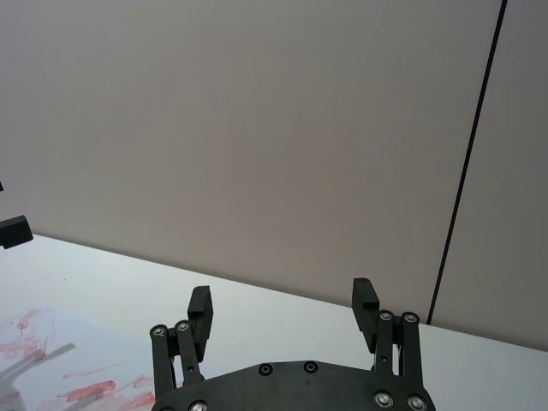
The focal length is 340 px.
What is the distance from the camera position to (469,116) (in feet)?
1.22

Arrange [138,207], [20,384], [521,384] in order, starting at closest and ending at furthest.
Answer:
[20,384] < [521,384] < [138,207]

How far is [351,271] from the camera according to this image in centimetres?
46.5

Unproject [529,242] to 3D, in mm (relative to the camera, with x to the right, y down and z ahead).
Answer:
(298, 44, 391)

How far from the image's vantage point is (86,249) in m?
0.57

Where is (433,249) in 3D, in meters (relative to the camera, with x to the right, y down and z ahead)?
(0.201, 0.056, 0.426)

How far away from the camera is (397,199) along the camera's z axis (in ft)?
1.38

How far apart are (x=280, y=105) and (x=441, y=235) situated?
26.0 cm

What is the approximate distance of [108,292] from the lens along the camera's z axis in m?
0.47

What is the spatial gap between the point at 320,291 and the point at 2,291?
0.44 meters

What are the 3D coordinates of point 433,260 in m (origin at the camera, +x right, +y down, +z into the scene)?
(0.202, 0.071, 0.430)

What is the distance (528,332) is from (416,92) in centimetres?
33.3

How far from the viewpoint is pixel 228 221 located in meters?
0.49

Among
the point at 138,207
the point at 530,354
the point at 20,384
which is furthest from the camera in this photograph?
the point at 138,207

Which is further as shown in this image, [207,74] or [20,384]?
[207,74]

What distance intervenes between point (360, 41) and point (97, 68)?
1.211 ft

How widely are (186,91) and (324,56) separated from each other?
0.622 feet

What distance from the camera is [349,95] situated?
1.314 feet

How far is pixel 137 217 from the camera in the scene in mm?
540

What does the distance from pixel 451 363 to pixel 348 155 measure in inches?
10.52

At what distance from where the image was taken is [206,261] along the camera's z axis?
0.53m

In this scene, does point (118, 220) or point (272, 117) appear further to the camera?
point (118, 220)

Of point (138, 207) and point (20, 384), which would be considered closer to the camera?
point (20, 384)
